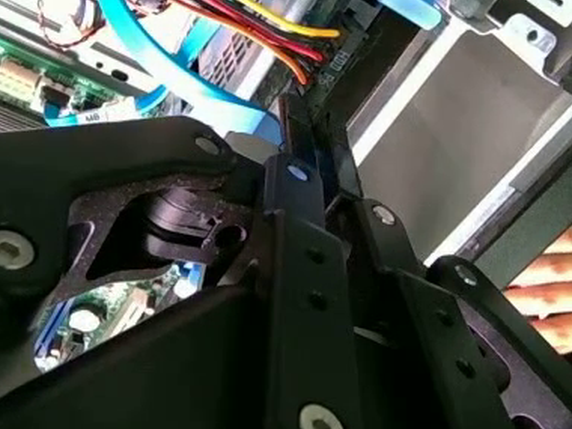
### Okay, the point at [202, 42] versus the point at [101, 315]: which one's closer to the camera? Reply in plain English.
That would be the point at [202, 42].

### how far away is the point at [241, 235] from the point at [446, 60]
Reply in plain English.
Roughly 18.0 cm.

### What's the z-distance of the point at [161, 304] from the camera? Reply in plain English.
Estimated at 39.2 cm.

### Find the distance between the point at [446, 60] and the camera. Reply in plain English.
Close to 26.1 cm.

### the point at [342, 216] further than 10 cm from cam
Yes

### Which is nearest the camera out of the point at [21, 360] and the point at [241, 235]? Reply in plain English.
The point at [21, 360], it seems.

### What distance is there between the point at [101, 315] and the point at [161, 304]? Reply in plain English.
My estimate is 4.1 cm.

